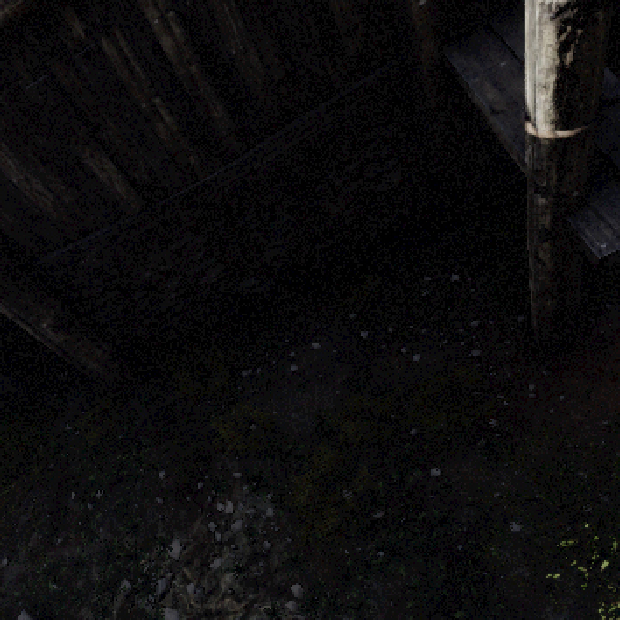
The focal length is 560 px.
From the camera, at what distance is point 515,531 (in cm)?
548

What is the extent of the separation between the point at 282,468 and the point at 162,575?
1803mm

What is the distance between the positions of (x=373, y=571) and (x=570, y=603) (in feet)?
5.70

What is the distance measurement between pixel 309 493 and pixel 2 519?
430cm

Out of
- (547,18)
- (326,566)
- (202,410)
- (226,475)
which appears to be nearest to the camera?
(547,18)

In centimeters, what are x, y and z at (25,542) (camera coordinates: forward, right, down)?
(689, -362, 294)

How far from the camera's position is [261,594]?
5770mm

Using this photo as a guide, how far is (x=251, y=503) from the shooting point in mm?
6303

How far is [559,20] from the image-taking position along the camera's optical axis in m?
3.15

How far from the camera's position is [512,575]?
531 cm

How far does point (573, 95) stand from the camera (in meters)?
3.50

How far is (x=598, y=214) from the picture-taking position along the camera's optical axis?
4341 millimetres

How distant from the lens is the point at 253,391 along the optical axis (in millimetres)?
7071

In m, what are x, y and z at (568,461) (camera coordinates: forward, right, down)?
(5.67, 2.53, 1.50)

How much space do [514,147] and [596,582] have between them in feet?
12.3

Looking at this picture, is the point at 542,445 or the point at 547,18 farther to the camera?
the point at 542,445

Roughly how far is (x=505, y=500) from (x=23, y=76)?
576 centimetres

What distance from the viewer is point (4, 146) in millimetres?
4932

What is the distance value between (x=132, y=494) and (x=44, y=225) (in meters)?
3.41

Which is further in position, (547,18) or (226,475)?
(226,475)

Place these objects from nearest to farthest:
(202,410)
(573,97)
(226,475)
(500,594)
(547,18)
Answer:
(547,18) < (573,97) < (500,594) < (226,475) < (202,410)

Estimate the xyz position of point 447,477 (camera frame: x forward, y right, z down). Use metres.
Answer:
(5.93, 1.41, 1.75)
